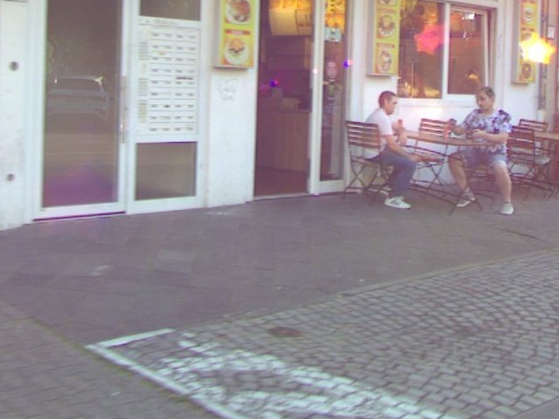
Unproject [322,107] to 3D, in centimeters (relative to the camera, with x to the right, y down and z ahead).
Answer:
(51, -119, 1052)

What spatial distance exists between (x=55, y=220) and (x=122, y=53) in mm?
1584

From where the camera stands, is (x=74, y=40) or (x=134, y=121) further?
(x=74, y=40)

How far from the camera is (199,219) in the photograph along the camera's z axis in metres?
8.03

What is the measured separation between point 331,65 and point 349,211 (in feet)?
6.37

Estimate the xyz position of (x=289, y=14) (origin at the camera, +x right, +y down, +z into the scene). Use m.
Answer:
(0.15, -3.24, 14.73)

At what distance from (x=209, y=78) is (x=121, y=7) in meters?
1.22

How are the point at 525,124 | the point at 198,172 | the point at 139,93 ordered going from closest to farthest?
the point at 139,93
the point at 198,172
the point at 525,124

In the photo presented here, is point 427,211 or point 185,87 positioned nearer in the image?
point 185,87

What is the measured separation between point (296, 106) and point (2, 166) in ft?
20.6

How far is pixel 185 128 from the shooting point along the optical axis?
8.40m

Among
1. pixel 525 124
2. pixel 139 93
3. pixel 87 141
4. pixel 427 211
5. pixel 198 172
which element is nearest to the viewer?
pixel 139 93

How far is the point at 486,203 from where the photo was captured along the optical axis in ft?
33.2

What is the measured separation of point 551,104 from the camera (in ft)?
43.5

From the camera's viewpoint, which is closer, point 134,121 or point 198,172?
point 134,121

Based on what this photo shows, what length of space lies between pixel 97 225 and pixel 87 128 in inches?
116

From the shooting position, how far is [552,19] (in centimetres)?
1297

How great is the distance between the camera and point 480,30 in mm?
12620

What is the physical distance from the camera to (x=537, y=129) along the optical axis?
12130 mm

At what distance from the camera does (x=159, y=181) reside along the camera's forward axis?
26.7 feet

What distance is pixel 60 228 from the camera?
23.4ft

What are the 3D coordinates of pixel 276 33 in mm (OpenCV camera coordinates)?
(-73, -3070, 15469)

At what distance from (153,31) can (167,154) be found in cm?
158
